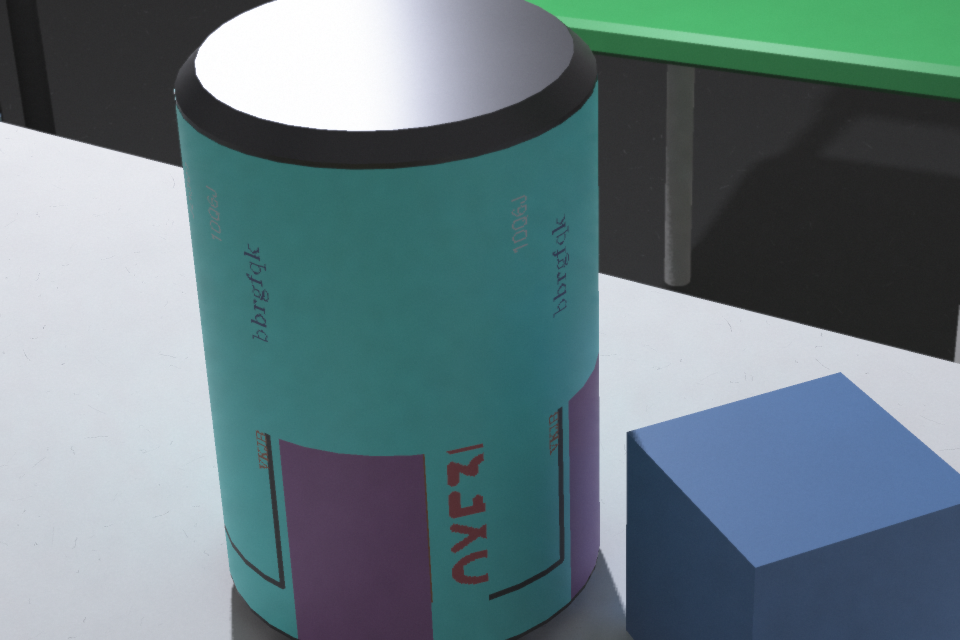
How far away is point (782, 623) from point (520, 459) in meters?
0.055

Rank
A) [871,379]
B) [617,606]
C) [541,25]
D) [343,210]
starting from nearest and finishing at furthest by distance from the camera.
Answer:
[343,210] → [541,25] → [617,606] → [871,379]

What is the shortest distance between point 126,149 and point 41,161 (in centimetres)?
205.2

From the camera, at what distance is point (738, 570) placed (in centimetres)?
34.4

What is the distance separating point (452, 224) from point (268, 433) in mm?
56

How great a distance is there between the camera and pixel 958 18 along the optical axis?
1.687 meters

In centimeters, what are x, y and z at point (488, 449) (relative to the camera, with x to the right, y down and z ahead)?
(0.1, 2.3, 36.4)

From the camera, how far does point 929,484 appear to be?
356 mm

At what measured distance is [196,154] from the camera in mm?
352

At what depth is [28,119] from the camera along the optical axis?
2009 mm

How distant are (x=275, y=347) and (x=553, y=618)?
8.4 centimetres

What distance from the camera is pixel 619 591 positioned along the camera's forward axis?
407 mm

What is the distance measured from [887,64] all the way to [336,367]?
4.364ft

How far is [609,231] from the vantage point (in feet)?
7.782

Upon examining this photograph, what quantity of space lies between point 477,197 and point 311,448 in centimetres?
5.7

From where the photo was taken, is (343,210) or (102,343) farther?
(102,343)

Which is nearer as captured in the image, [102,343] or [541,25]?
[541,25]

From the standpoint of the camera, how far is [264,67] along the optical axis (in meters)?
0.358

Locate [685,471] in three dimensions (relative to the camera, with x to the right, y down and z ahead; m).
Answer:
(0.036, 0.026, 0.362)

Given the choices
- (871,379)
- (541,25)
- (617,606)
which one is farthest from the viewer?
(871,379)

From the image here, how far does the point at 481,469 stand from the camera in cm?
36.6

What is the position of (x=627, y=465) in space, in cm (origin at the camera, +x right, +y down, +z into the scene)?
(2.7, 2.6, 37.7)
